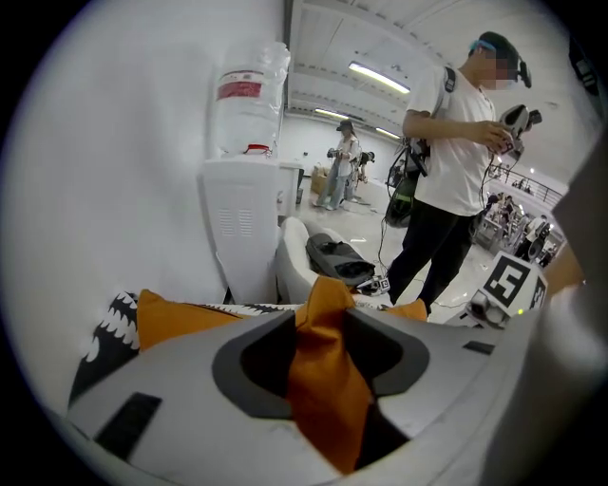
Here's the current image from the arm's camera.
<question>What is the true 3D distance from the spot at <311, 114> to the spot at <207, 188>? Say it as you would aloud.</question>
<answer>four hundred forty-three centimetres</answer>
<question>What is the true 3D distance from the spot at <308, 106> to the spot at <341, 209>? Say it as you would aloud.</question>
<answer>three hundred sixteen centimetres</answer>
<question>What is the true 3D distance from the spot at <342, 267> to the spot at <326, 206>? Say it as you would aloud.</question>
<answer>two hundred thirteen centimetres</answer>
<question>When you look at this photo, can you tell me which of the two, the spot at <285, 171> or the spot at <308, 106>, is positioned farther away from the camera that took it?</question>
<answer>the spot at <308, 106></answer>
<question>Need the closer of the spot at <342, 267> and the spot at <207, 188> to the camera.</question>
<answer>the spot at <207, 188></answer>
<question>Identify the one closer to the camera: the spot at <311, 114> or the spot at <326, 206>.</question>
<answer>the spot at <326, 206></answer>
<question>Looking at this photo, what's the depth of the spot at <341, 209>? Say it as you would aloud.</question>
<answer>two hundred sixty-seven centimetres</answer>
